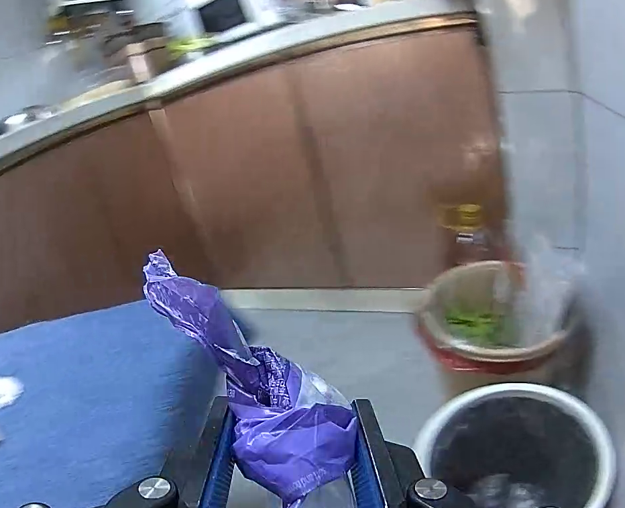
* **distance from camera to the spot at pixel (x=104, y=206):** 974 mm
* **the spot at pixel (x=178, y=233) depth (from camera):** 1218 mm
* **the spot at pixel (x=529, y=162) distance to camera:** 663 mm
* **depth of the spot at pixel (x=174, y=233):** 1206 mm
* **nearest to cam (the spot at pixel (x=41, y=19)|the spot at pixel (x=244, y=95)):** the spot at pixel (x=244, y=95)
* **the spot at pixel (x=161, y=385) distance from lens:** 354 mm
